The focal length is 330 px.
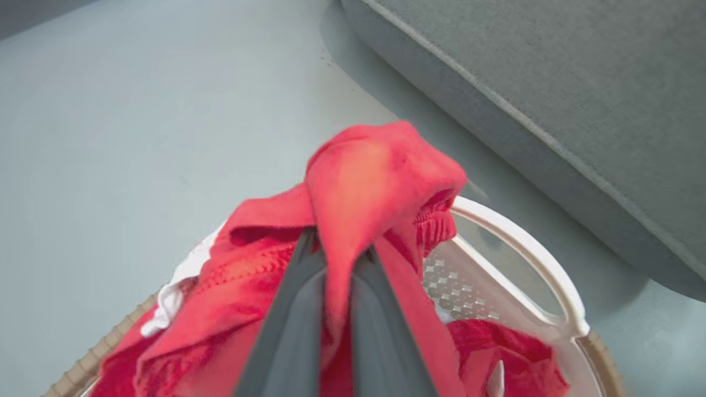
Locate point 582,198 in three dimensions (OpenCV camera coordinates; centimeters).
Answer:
(21.2, 0.0, 32.1)

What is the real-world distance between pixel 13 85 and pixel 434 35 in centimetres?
45.6

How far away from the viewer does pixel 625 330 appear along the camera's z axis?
38.3 cm

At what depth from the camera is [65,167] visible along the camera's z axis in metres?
0.309

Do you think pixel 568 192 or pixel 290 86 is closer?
pixel 568 192

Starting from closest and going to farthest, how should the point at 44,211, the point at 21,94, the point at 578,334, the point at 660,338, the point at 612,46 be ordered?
the point at 578,334 < the point at 612,46 < the point at 44,211 < the point at 21,94 < the point at 660,338

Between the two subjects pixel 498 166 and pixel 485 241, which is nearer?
pixel 485 241

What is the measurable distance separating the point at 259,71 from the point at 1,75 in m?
0.296

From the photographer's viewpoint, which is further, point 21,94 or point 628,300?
point 628,300

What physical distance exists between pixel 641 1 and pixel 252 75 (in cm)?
36.7

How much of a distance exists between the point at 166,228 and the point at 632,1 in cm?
40.1

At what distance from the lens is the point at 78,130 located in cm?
32.6

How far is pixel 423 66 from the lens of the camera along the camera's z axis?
34.1 cm

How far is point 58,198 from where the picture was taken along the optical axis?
0.296m

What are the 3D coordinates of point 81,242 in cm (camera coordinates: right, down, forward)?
(-25.4, 4.2, 28.8)

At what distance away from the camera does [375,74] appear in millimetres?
456

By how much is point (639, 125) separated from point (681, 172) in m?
0.046

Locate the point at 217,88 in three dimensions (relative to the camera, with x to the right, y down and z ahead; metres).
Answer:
(-0.163, -0.135, 0.389)

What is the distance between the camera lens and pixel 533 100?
0.286 m

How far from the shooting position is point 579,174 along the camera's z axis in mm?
301

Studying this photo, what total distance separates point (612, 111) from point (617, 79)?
0.079ft

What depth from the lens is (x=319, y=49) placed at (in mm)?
453

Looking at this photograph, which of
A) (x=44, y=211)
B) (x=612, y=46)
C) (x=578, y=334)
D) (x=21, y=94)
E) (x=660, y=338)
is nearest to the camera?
(x=578, y=334)
